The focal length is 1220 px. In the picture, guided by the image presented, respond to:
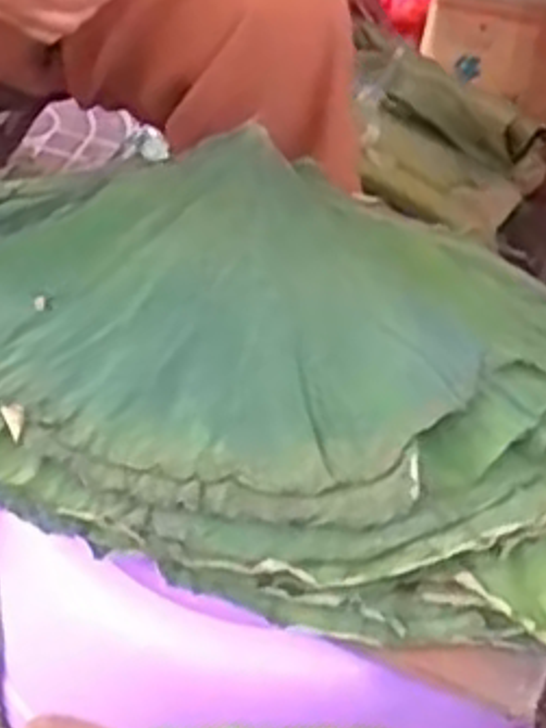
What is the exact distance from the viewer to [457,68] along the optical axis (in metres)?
1.579

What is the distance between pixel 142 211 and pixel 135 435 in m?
0.204

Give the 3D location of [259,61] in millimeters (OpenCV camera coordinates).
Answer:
(-10, -241, 955)

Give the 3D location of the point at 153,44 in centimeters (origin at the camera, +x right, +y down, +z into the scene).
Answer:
(-10.1, -27.2, 101.2)

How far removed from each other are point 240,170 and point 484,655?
15.37 inches

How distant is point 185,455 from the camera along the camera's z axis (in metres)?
0.779

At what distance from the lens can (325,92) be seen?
991 millimetres

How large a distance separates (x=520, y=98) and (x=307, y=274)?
2.581 feet

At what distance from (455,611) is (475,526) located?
0.175ft

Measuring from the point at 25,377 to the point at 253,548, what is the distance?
0.631 feet

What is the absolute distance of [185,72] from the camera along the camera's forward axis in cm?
99.8

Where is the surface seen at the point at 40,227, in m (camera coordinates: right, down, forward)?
(-0.171, -0.101, 0.881)

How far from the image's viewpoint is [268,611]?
2.567 feet

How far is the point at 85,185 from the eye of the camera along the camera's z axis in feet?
2.939

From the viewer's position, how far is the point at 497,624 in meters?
0.795

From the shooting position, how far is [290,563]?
75.7 centimetres

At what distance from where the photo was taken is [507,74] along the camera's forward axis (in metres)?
1.559

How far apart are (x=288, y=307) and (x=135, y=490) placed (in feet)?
0.632
